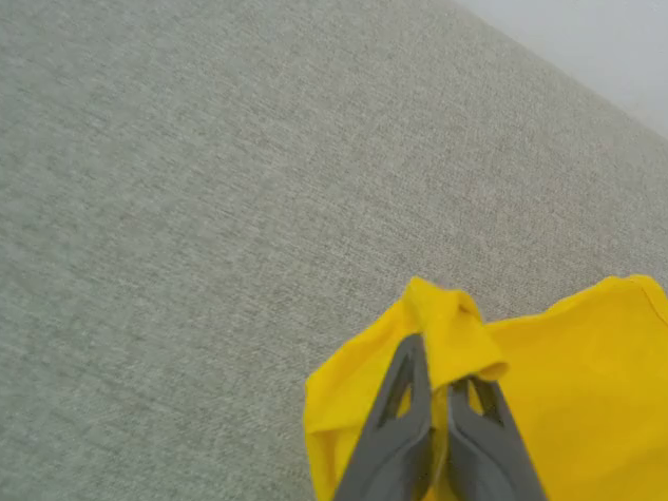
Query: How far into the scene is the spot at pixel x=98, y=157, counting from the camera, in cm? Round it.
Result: Estimated at 16 centimeters.
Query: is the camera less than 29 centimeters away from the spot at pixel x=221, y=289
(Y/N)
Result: Y.
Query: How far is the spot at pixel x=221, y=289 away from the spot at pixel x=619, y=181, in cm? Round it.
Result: Roughly 19 centimeters.
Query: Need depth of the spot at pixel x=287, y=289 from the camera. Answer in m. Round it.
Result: Looks like 0.15 meters.
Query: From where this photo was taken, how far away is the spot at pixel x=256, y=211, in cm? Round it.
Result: The spot at pixel x=256, y=211 sits about 16 centimeters away.
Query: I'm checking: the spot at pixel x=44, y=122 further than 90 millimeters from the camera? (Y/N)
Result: Y.
